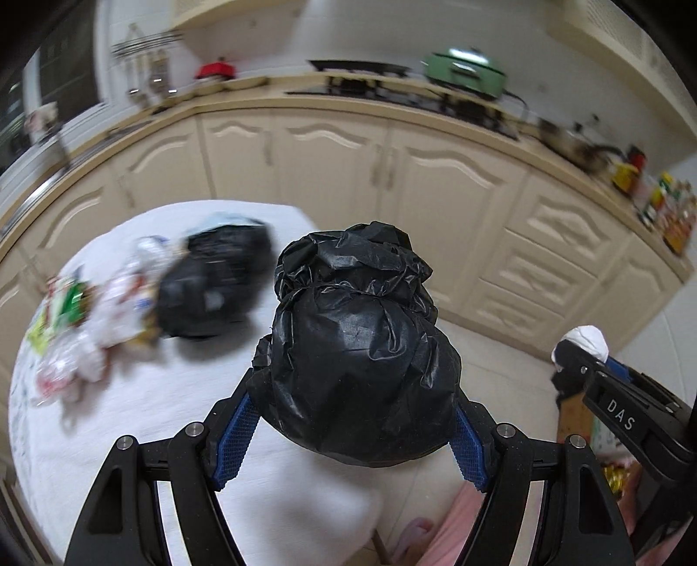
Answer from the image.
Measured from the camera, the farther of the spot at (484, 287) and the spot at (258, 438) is the spot at (484, 287).
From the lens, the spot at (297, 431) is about 8.4 cm away.
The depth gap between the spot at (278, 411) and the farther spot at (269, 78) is 92.0 cm.
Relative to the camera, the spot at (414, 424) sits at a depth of 8.1 cm.
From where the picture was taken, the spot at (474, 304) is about 100.4 cm away.
